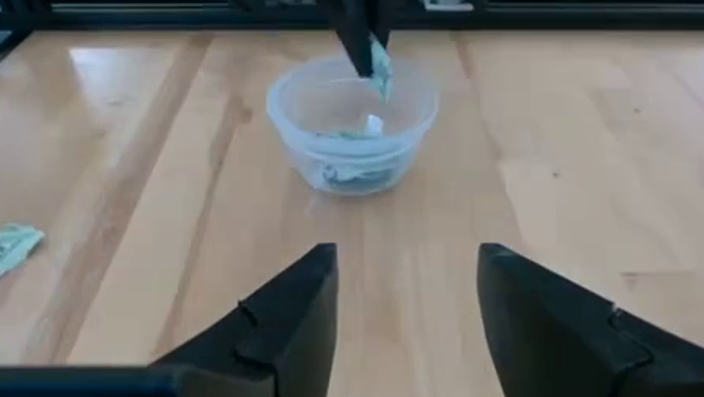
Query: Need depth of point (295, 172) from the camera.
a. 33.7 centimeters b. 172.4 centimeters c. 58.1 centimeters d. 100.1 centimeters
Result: a
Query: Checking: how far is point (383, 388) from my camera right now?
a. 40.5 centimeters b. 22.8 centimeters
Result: b
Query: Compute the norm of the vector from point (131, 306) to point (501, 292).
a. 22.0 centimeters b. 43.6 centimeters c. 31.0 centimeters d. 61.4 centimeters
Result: a
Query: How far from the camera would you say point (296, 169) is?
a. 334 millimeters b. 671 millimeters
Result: a
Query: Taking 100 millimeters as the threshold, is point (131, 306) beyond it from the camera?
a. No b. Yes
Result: b
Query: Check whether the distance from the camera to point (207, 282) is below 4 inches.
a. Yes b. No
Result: b
